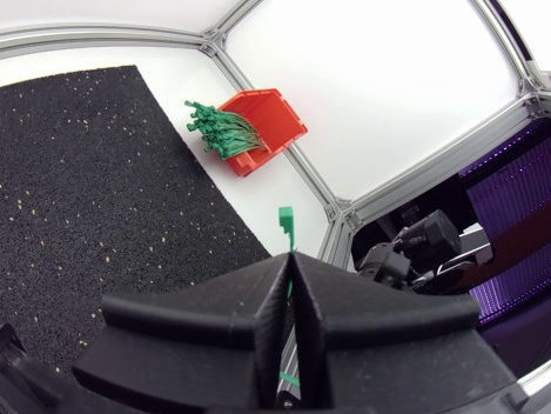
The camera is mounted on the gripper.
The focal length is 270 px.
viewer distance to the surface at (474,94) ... 54 cm
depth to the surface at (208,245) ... 41 cm
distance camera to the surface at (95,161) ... 31 cm
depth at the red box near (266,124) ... 67 cm
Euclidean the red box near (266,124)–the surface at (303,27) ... 31 cm
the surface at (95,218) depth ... 28 cm
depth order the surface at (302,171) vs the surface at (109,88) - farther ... The surface at (302,171)
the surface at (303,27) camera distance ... 63 cm
